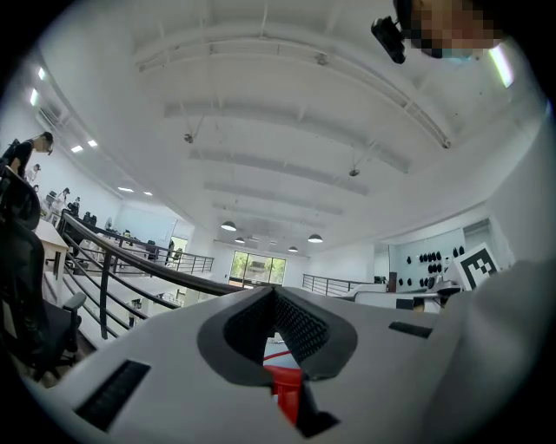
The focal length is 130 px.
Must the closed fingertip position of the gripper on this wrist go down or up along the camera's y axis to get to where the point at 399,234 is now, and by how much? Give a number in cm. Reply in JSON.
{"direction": "down", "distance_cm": 28.8}

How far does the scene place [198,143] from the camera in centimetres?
299.7

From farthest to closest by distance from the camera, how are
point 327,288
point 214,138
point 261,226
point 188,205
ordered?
point 261,226 → point 327,288 → point 188,205 → point 214,138

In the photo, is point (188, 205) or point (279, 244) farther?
point (279, 244)

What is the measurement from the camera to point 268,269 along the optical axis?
321.47 inches

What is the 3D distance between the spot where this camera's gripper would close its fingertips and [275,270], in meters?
8.603

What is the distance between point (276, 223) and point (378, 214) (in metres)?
4.664

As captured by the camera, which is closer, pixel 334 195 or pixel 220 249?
pixel 334 195

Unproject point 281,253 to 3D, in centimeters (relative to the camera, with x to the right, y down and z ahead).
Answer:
(19.7, 204.8, 833.2)

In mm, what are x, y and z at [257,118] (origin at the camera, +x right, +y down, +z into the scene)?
(-392, -2007, 2124)

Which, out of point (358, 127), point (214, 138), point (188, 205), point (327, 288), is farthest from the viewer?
point (327, 288)

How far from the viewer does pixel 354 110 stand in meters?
1.737

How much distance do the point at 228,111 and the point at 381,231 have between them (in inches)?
196.90

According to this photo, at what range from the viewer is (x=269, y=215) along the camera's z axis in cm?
624.5

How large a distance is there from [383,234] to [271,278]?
6.759 meters

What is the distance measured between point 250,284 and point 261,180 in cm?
662.9

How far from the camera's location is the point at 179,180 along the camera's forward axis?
11.225ft

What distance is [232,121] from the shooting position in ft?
7.800

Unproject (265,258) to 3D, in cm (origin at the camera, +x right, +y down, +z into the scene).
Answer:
(-82.0, 240.5, 834.5)

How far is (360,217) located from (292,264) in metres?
5.136

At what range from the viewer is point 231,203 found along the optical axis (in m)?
5.778

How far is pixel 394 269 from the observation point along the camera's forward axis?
155.51 inches

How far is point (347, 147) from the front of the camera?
255.7cm

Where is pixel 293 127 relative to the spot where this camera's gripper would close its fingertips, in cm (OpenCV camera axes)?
(28.5, -189.0, 208.2)

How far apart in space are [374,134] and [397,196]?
2.013m

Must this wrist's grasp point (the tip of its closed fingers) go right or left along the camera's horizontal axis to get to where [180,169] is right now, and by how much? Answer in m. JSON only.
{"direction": "left", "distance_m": 2.973}

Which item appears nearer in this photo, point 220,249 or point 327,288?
point 327,288
